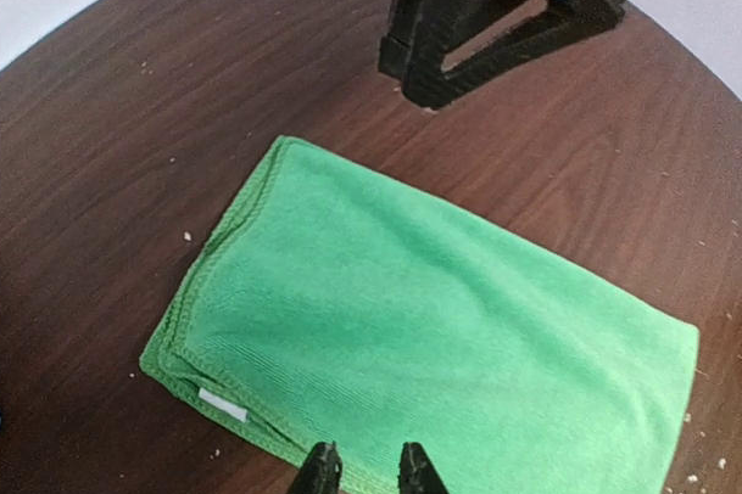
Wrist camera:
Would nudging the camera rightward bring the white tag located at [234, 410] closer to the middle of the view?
No.
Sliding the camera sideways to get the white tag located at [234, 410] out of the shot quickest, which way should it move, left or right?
Right.
